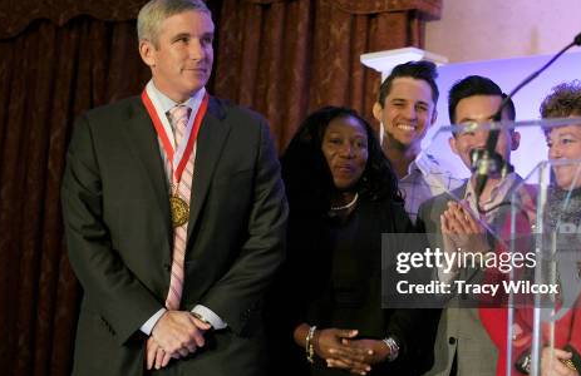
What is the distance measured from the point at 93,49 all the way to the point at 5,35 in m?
0.61

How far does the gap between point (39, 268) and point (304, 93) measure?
1.87 m

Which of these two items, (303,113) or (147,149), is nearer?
(147,149)

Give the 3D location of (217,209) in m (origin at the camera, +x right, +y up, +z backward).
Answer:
(-0.20, -0.06, -2.73)

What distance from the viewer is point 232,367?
265 centimetres

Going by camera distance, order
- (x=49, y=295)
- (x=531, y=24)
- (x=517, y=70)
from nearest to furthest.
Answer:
(x=517, y=70) < (x=531, y=24) < (x=49, y=295)

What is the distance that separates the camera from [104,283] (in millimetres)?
2621

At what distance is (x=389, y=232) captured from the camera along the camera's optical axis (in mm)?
2992

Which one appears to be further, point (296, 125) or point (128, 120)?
point (296, 125)

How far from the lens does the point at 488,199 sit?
74.7 inches

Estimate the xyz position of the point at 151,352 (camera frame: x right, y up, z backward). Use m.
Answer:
(-0.36, -0.43, -2.61)

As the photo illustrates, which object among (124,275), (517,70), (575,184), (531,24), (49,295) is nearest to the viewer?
(575,184)

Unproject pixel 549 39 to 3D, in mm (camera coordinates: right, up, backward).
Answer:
(1095, 630, -4246)

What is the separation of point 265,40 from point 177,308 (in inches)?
98.2

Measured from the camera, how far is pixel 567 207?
5.31 ft

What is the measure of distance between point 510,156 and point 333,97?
2774mm

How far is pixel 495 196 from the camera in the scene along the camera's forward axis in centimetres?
187

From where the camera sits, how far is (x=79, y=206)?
2.73 meters

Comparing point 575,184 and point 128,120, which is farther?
point 128,120

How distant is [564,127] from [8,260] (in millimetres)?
4528

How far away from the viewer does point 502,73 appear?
358 centimetres

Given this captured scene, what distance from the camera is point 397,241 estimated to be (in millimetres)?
2947

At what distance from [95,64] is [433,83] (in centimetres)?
244
